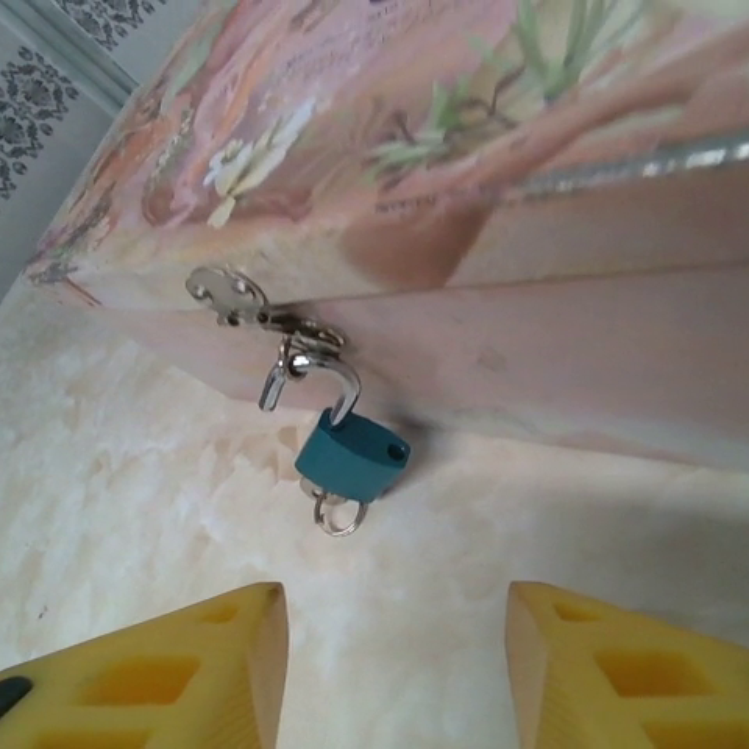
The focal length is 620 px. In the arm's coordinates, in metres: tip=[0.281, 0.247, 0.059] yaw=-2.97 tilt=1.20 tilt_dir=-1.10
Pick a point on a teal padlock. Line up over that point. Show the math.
Teal padlock: pixel (353, 459)
Going straight down, the gripper lands at: (542, 670)
Gap right in the image ≈ -0.031 m
Gap up in the image ≈ 0.049 m
Image right, in the arm's axes = (cos(yaw), sin(yaw)) = (cos(-2.97), sin(-2.97)) = (-0.985, -0.171)
Image up, in the arm's axes = (-sin(yaw), cos(yaw)) = (0.171, -0.985)
Move = gap right × image right + gap up × image up = -0.031 × (-0.985, -0.171) + 0.049 × (0.171, -0.985) = (0.039, -0.043) m
Goal = tip + move = (0.281, 0.247) + (0.039, -0.043) = (0.320, 0.204) m
Length of the move = √(0.039² + (-0.043)²) = 0.058 m
Already lined up (within 0.02 m)? 0.058 ≥ 0.02, so no
